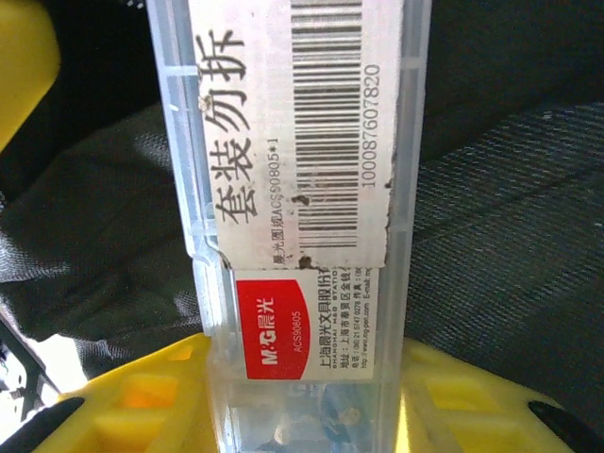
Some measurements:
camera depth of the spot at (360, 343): 3 in.
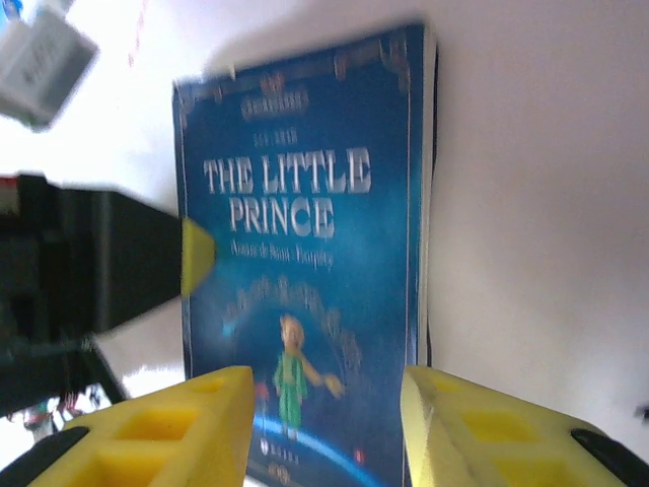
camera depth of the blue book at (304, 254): 7 in.
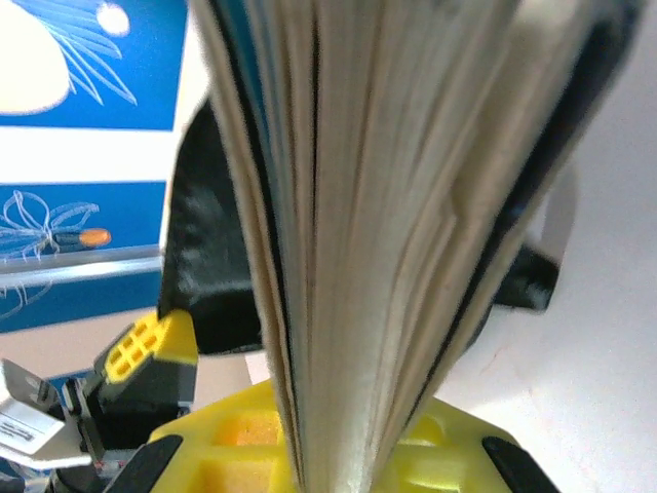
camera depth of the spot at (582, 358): 10 in.
